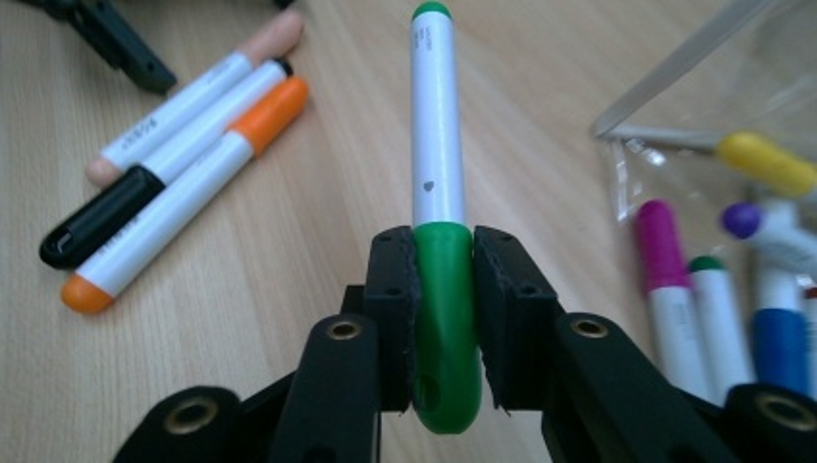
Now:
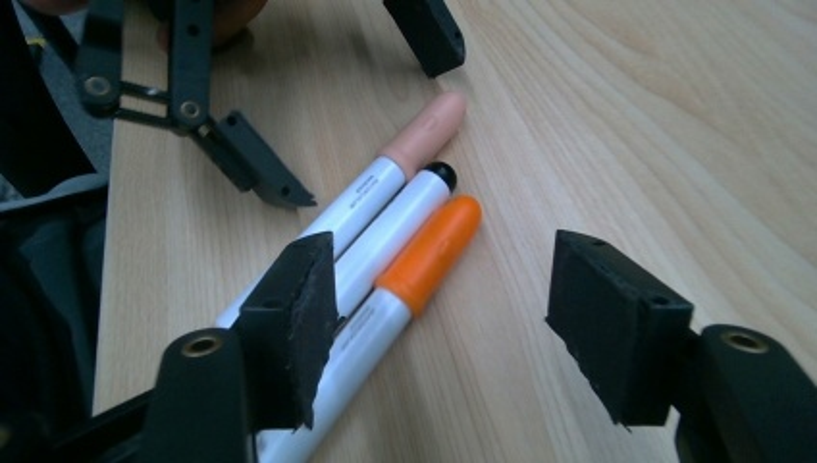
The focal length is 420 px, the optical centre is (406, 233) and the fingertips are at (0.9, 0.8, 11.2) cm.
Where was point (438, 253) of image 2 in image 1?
[275, 108]
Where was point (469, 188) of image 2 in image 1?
[307, 81]
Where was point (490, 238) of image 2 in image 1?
[319, 111]
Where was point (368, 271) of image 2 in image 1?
[221, 121]
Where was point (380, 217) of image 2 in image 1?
[231, 90]
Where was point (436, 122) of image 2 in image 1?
[278, 29]
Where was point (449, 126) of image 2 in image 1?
[290, 35]
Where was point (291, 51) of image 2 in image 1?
out of view
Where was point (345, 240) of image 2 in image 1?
[204, 103]
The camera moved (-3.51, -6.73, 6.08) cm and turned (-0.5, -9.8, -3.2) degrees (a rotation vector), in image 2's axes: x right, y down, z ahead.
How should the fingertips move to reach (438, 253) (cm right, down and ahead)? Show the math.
Same point in image 1: (275, 108)
Lens distortion: small
Without the rotation = (275, 108) rotated by (0.5, 9.8, 3.2) degrees = (357, 104)
Shift in y = 104 - 253 = -149 px
Pixels from centre = 104 - 233 = -129 px
Depth = (focal length * move down - pixels from centre * move ahead) / shift = (420 * (-6.73) - (-129) * 6.08) / (-149) = (-2826.6 - (-784.32)) / (-149) = -2042.28 / (-149) = 13.7 cm
Right of the camera = (x - centre x) * depth / focal length = (438 - 406) * 13.7 / 420 = 1.0 cm
Down from the camera = (y - centre y) * depth / focal length = (253 - 233) * 13.7 / 420 = 0.7 cm
Offset = (right, down, depth) - fingertips = (1.0, 0.7, 13.7) - (0.9, 0.8, 11.2) = (0.1, -0.1, 2.5) cm
Would closing now pinch that exact spot? no
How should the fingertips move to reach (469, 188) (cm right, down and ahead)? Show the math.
Same point in image 1: (307, 81)
Lens distortion: small
Without the rotation = (307, 81) rotated by (0.5, 9.8, 3.2) degrees = (389, 77)
Shift in y = 77 - 188 = -111 px
Pixels from centre = 77 - 233 = -156 px
Depth = (focal length * move down - pixels from centre * move ahead) / shift = (420 * (-6.73) - (-156) * 6.08) / (-111) = (-2826.6 - (-948.48)) / (-111) = -1878.12 / (-111) = 16.9 cm
Right of the camera = (x - centre x) * depth / focal length = (469 - 406) * 16.9 / 420 = 2.5 cm
Down from the camera = (y - centre y) * depth / focal length = (188 - 233) * 16.9 / 420 = -1.8 cm
Offset = (right, down, depth) - fingertips = (2.5, -1.8, 16.9) - (0.9, 0.8, 11.2) = (1.6, -2.6, 5.7) cm
Would closing now pinch that exact spot? no
